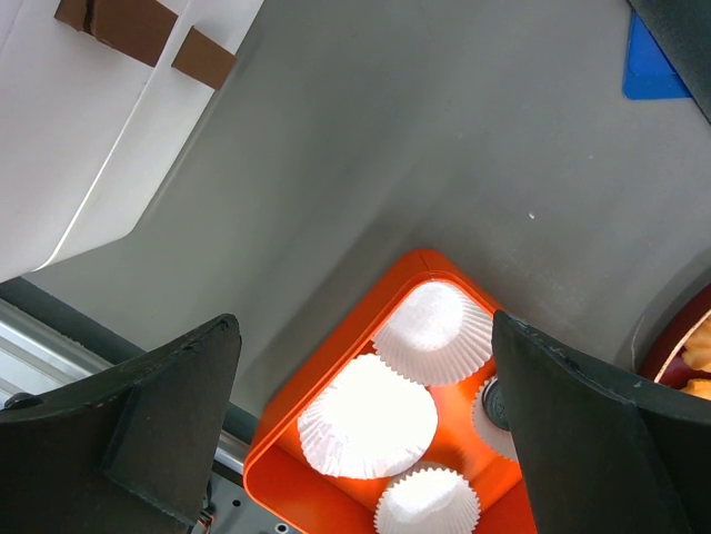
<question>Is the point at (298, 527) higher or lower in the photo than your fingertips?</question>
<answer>lower</answer>
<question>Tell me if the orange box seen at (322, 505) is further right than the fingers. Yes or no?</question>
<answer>no</answer>
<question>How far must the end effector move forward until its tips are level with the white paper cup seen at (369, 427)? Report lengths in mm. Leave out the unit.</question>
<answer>29</answer>
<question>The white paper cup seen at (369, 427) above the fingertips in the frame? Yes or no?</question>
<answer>no</answer>
